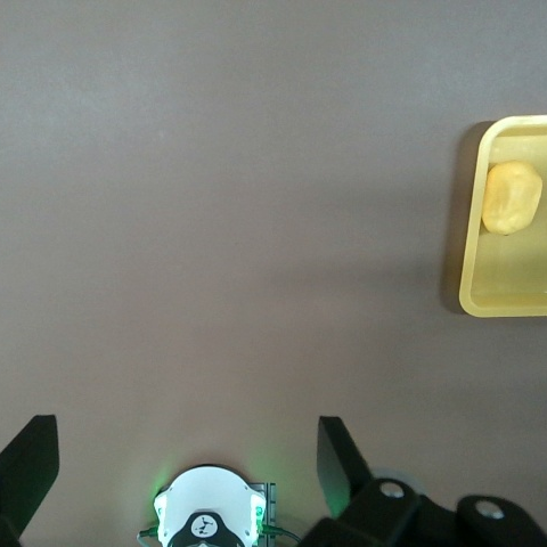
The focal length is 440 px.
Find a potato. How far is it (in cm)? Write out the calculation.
Location: (512, 195)
Edges: (506, 234), (517, 161)
Size in the image = √((517 - 506)² + (234 - 161)²) = 74 px
Actual size ≈ 9.1 cm
Distance = focal length × actual size / size in the image = 440 × 9.1 / 74 = 54.1 cm
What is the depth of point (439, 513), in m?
0.104
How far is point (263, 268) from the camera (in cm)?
61.8
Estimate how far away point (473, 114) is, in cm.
54.9
